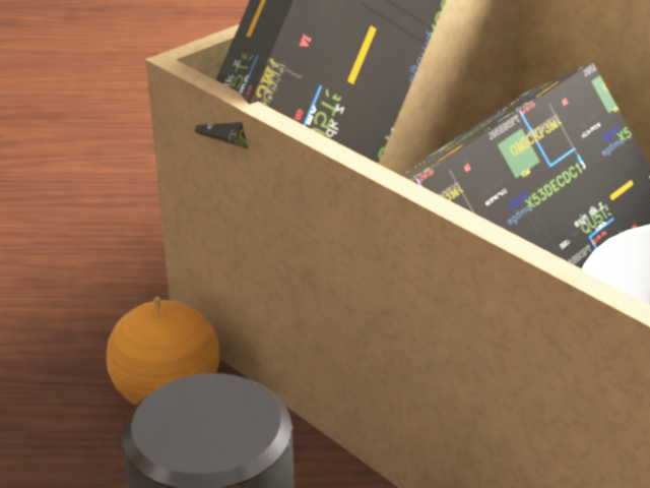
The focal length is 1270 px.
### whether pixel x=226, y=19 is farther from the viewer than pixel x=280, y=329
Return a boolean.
true

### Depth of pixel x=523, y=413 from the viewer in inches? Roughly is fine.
21 inches

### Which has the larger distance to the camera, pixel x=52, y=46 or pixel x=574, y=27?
pixel x=52, y=46

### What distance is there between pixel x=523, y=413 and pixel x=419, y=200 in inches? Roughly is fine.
4 inches

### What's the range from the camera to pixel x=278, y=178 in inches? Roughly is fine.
24 inches

